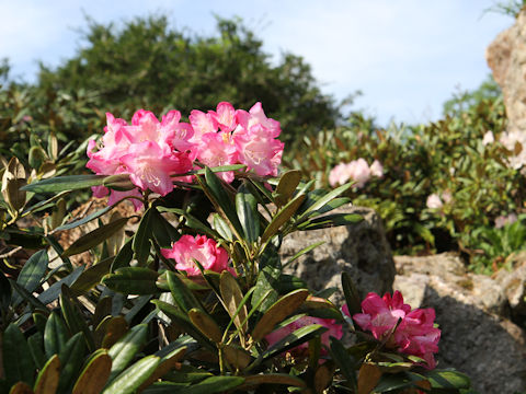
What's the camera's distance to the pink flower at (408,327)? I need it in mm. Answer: Close to 1007 mm.
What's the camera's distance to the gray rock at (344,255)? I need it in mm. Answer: Close to 1907 mm.
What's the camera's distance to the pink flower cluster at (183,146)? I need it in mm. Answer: Close to 992 mm.
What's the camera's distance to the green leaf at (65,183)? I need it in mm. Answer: Close to 956 mm.
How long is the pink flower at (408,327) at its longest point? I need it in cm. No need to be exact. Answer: Estimated 13 cm.
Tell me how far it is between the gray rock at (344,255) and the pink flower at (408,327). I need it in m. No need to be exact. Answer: Best guess: 0.90 m.
